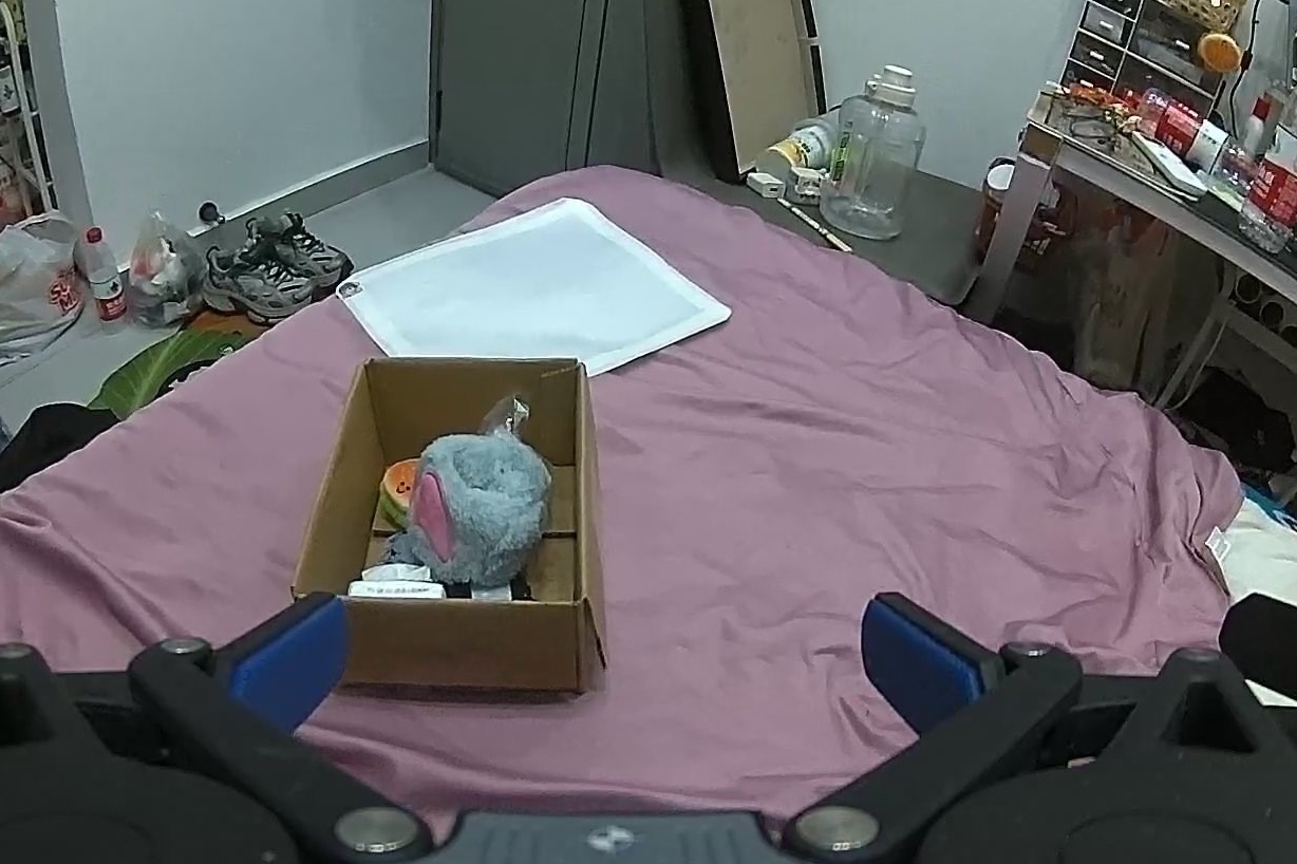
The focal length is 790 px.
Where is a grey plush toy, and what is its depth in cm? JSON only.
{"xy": [480, 506], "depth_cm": 43.0}
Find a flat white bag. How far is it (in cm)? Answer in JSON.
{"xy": [538, 289], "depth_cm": 73.5}
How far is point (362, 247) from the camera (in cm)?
163.7
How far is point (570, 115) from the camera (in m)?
1.624
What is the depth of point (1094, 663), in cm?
45.3
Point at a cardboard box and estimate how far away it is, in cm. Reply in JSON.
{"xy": [448, 638], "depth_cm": 38.2}
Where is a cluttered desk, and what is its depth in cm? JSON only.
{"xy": [1251, 205], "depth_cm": 57.2}
